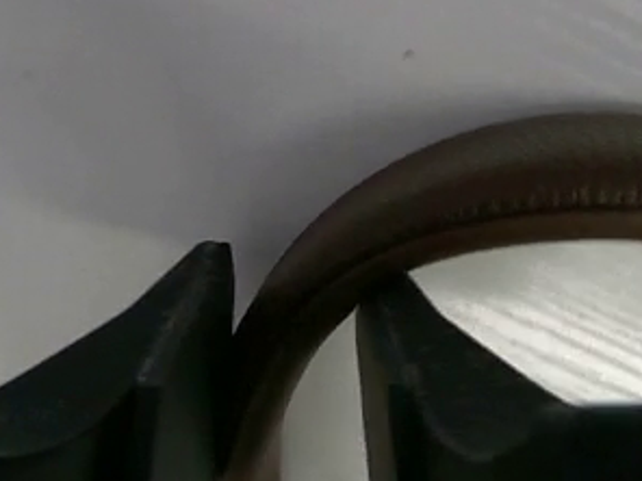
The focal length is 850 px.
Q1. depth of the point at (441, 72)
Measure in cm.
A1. 13.7 cm.

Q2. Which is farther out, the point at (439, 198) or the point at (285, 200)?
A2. The point at (285, 200).

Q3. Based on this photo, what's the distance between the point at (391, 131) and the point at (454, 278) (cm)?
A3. 2.9 cm.

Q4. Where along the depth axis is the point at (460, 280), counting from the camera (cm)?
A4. 15.1 cm.

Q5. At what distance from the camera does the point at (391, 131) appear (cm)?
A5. 14.2 cm.

